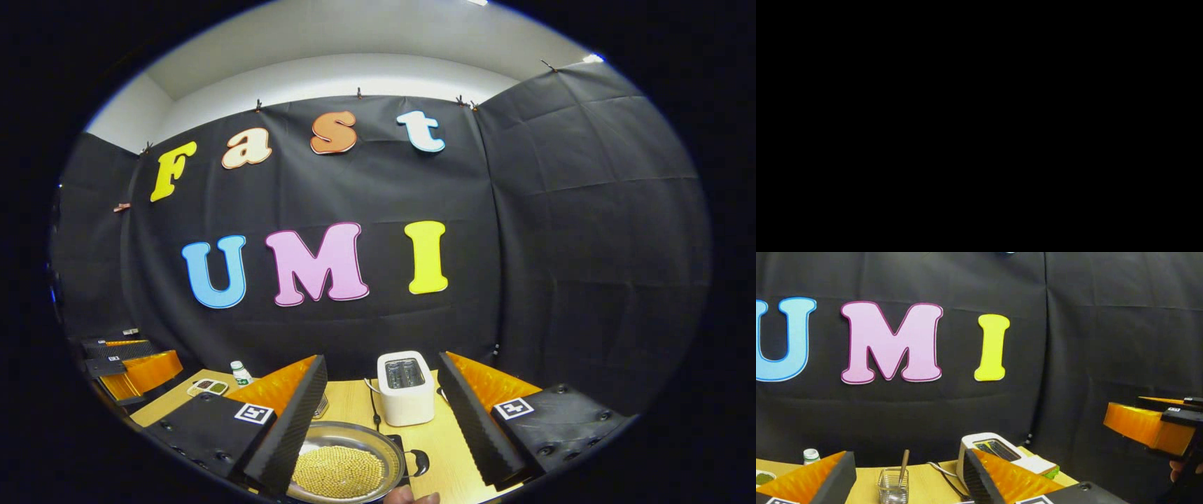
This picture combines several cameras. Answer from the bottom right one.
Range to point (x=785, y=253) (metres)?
about 0.438 metres
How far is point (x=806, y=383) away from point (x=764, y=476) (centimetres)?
about 39.6 centimetres
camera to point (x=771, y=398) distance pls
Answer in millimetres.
about 514 millimetres
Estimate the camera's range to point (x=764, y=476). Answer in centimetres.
about 39.3 centimetres
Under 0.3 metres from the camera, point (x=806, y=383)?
no
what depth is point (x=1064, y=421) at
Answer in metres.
about 0.994 metres
